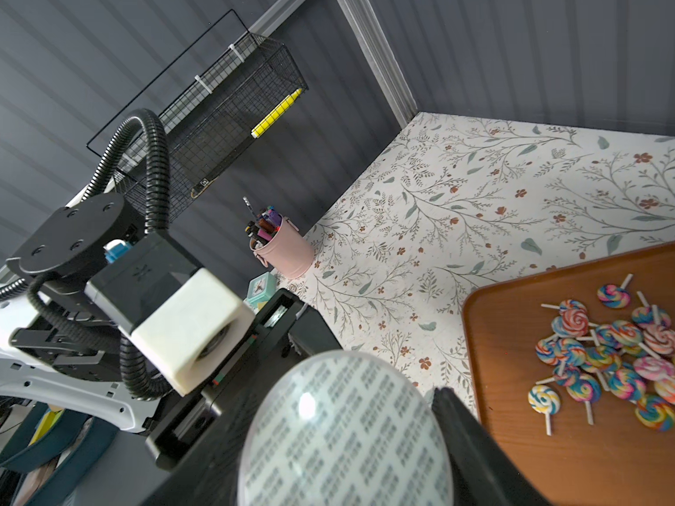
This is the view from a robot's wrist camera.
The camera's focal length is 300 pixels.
Centering the tool tip on the brown tray at column 611, row 462 calls for a sideways translation of 22.6 centimetres right.
In the pointing direction, the distance still to close between the jaws and the brown tray at column 611, row 462 is 8.8 centimetres.
